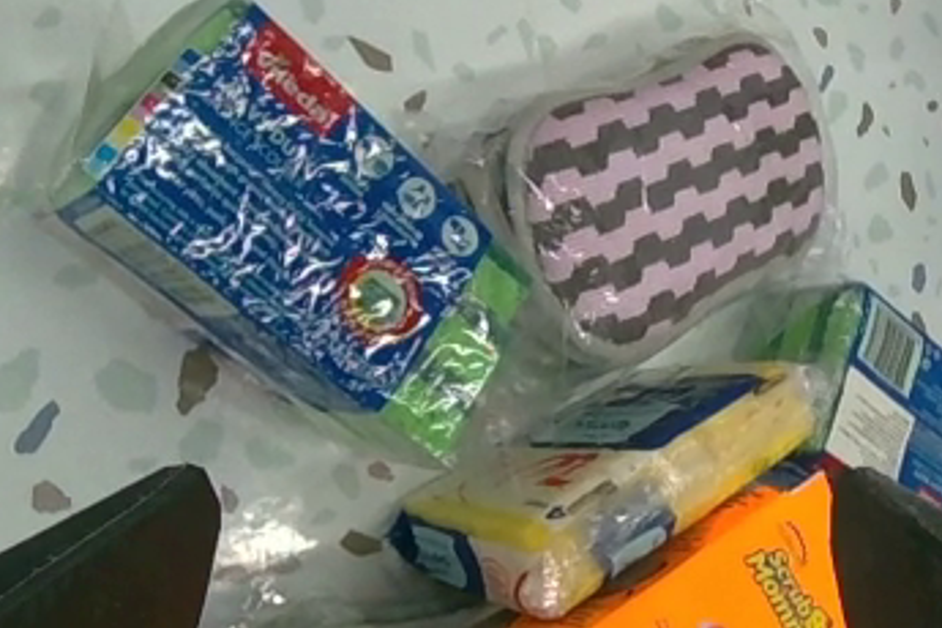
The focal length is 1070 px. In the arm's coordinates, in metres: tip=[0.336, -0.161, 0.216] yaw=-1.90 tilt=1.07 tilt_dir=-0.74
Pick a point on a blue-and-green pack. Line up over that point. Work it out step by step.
Blue-and-green pack: pixel (288, 233)
Spot straight below the gripper: (131, 440)
Offset right in the picture: about 0.018 m
Offset up in the picture: about 0.054 m
Picture right, in the arm's axes = (cos(yaw), sin(yaw)) = (cos(-1.90), sin(-1.90)) = (-0.323, -0.946)
Picture up, in the arm's axes = (-sin(yaw), cos(yaw)) = (0.946, -0.323)
Move = offset right * picture right + offset up * picture up = 0.018 * (-0.323, -0.946) + 0.054 * (0.946, -0.323) = (0.045, -0.034) m
Goal = tip + move = (0.336, -0.161) + (0.045, -0.034) = (0.381, -0.195) m
Distance to move = sqrt(0.045^2 + (-0.034)^2) = 0.056 m
Lined up before the move (within 0.02 m)? 0.056 >= 0.02, so no
